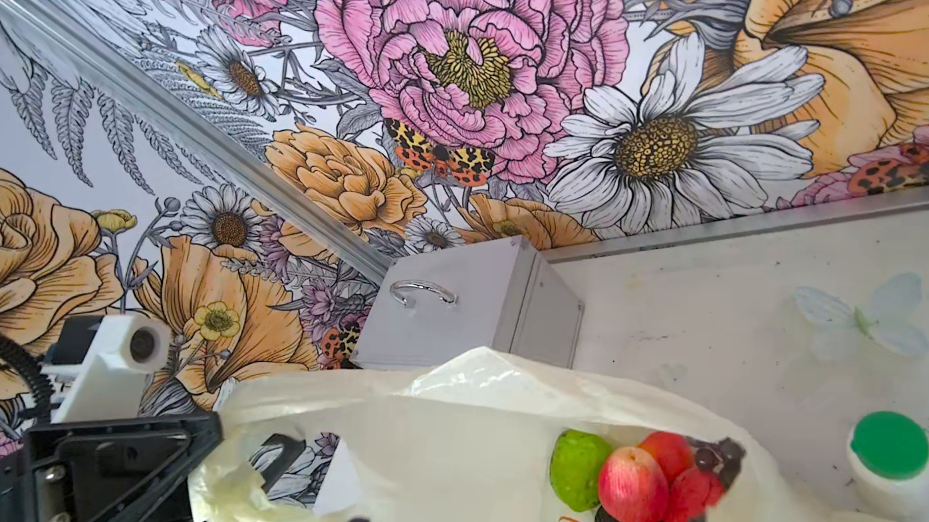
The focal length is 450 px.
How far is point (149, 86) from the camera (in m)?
0.652
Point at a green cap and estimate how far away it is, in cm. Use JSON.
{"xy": [892, 441], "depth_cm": 29.7}
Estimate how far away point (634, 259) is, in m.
0.628
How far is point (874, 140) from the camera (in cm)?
44.8
